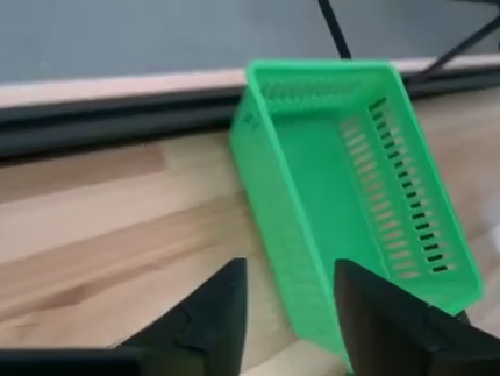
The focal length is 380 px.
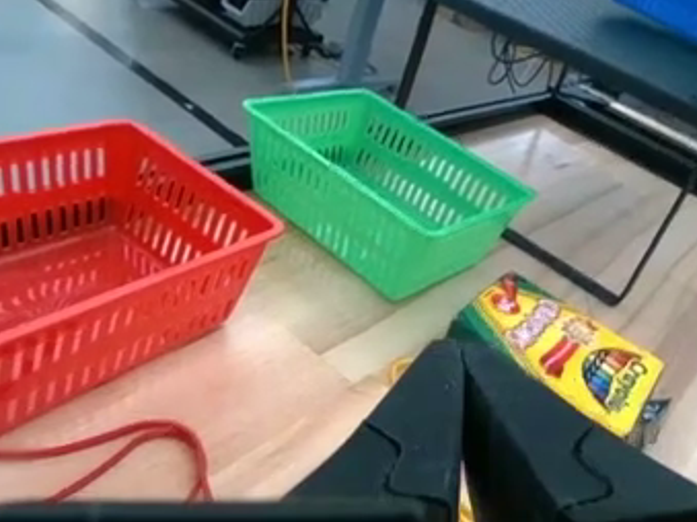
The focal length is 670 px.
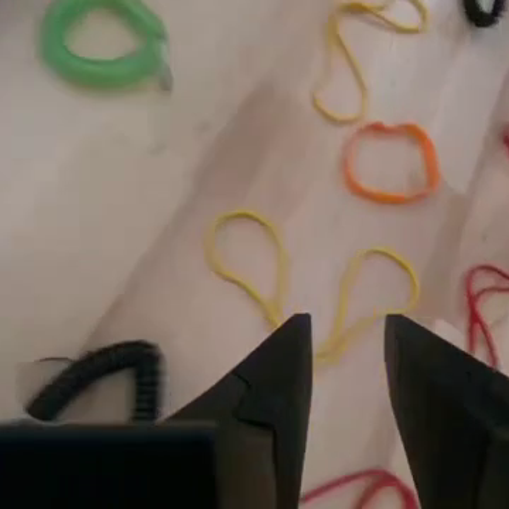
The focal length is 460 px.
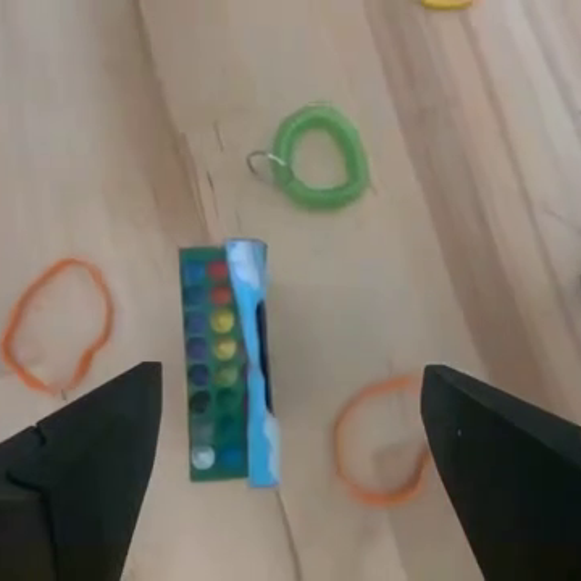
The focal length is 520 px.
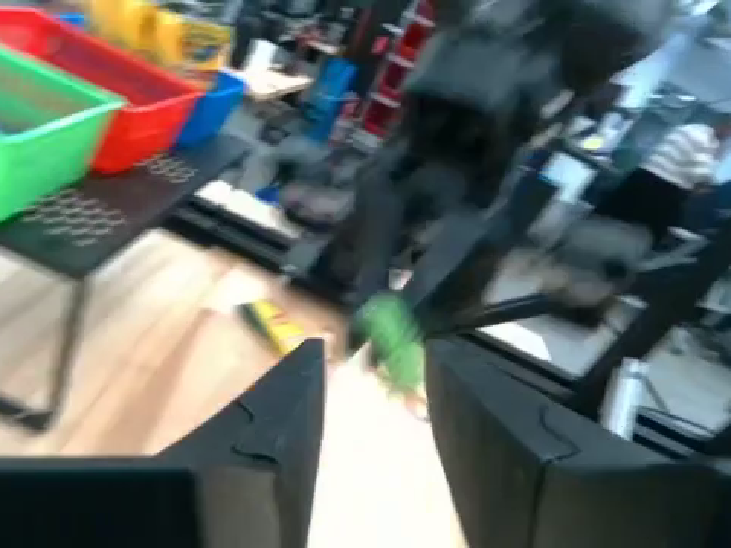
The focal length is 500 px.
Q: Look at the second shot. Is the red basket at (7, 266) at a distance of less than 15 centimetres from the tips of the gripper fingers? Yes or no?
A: no
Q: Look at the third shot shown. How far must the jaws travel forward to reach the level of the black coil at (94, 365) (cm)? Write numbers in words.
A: four centimetres
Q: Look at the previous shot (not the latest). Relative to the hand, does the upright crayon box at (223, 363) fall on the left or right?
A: left
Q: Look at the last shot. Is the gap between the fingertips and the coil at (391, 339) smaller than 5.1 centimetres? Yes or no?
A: no
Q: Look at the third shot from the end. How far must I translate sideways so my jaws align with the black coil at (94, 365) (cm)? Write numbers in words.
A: nine centimetres to the left
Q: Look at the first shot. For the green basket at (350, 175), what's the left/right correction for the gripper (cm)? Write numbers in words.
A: five centimetres to the right
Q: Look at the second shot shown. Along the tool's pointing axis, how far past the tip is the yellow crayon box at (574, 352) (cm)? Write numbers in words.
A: twenty centimetres
